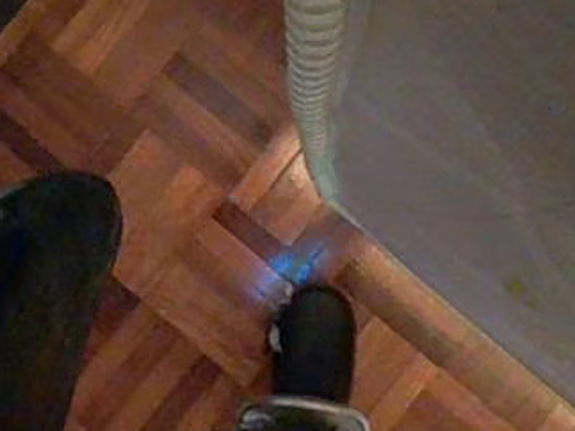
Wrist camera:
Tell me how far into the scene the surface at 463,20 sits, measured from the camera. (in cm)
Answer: It's about 9.6 cm away.
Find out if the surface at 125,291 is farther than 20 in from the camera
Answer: yes
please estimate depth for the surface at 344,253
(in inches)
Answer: It's about 25.9 in away.
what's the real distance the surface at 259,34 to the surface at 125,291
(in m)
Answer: roughly 0.267 m
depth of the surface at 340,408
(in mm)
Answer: 302 mm from the camera.
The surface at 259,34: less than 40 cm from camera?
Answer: no
